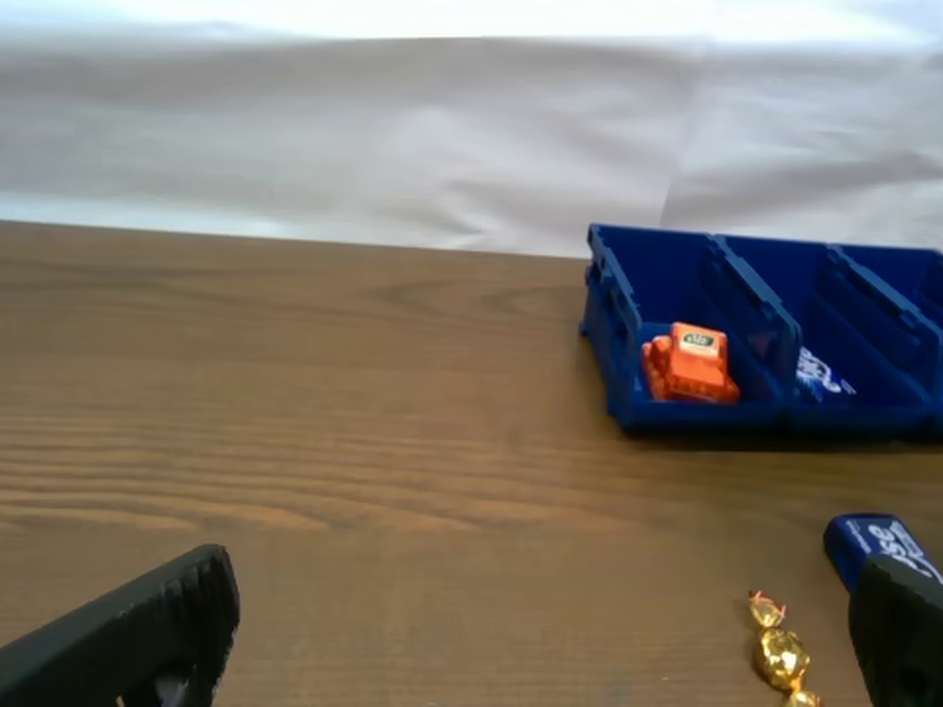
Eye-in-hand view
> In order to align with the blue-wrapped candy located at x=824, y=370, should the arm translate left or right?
right
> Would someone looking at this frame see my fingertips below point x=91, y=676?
no
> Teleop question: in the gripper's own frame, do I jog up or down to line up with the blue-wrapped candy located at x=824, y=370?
down
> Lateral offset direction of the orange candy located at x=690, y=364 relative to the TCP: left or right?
right
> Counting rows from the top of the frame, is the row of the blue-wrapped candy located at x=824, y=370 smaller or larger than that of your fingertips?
smaller
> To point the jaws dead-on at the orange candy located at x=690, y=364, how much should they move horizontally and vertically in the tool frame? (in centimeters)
right 8.1 centimeters, then down 10.8 centimeters
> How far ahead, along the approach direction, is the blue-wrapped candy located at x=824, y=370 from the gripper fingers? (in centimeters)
approximately 35.7 centimeters
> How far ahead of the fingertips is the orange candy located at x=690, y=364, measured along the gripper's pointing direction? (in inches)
approximately 11.3 inches
